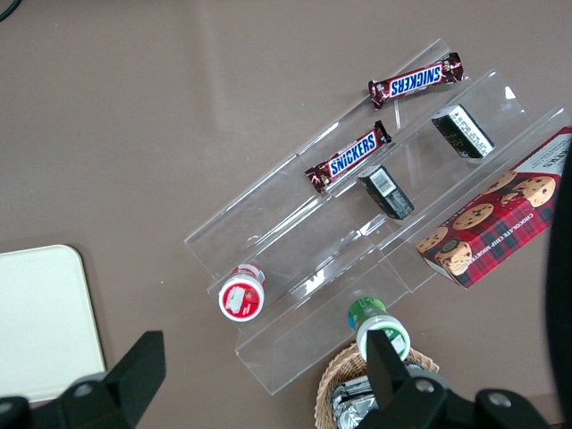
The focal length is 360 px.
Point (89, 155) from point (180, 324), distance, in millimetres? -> approx 311 mm
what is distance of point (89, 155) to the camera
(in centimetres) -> 56.8 cm, roughly.
